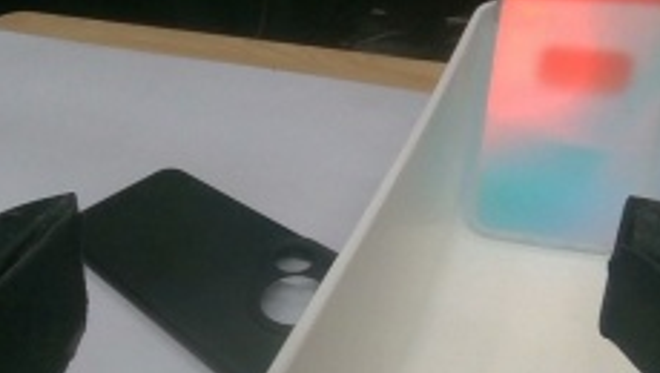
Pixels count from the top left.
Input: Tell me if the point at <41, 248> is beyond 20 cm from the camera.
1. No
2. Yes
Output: 1
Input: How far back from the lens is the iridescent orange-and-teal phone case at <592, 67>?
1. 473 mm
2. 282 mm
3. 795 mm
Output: 2
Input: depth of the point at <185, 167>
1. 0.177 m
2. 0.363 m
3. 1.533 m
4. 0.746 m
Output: 2
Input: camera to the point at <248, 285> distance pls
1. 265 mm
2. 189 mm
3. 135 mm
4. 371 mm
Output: 1
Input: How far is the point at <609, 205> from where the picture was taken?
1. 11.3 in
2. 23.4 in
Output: 1
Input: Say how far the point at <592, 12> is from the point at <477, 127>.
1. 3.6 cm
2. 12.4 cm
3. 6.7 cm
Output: 3
